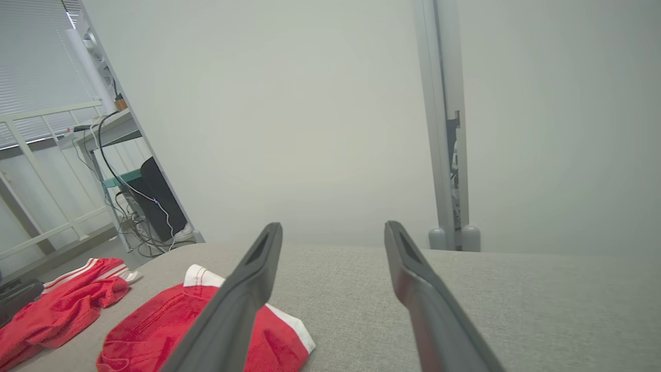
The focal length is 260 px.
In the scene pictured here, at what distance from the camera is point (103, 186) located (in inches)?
61.75

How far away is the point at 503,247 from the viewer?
1.919 ft

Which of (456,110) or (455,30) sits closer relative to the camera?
(455,30)

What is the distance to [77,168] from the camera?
7.234ft

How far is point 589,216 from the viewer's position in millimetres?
477

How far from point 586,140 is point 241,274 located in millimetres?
610

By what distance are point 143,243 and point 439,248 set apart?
2012 mm

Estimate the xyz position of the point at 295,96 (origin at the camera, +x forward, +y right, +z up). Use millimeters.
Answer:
(627, -85, 273)

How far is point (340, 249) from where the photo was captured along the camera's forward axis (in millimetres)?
431

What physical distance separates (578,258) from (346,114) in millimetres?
483

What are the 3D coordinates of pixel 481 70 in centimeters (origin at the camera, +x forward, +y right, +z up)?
(45.4, 27.5, 24.9)

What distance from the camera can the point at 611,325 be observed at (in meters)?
0.191

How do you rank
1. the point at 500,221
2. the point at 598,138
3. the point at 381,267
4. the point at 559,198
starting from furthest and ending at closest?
the point at 500,221
the point at 559,198
the point at 598,138
the point at 381,267

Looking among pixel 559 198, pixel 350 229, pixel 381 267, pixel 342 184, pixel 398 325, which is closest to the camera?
pixel 398 325

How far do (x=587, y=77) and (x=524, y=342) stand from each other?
1.500 feet

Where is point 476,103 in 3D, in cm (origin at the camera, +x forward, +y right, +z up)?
(48.1, 28.1, 19.8)

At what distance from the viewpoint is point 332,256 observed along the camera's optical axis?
407mm

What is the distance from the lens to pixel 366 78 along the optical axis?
0.538m

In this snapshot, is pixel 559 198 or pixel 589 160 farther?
pixel 559 198

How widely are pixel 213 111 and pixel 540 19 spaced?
2.566 feet

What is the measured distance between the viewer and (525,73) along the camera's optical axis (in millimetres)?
426

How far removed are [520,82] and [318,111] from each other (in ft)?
1.339

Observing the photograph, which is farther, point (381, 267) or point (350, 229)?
point (350, 229)
